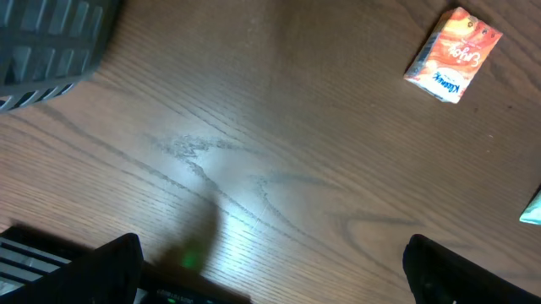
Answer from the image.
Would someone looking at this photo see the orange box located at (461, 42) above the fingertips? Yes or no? Yes
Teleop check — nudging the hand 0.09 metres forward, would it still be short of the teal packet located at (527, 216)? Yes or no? Yes
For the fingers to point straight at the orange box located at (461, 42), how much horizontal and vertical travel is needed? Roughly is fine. Right: 0.18 metres, up: 0.05 metres
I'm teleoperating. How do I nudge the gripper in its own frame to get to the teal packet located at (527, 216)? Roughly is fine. Right: 0.32 metres, down: 0.15 metres, forward: 0.20 metres
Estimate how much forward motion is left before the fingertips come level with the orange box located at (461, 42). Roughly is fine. About 0.20 metres
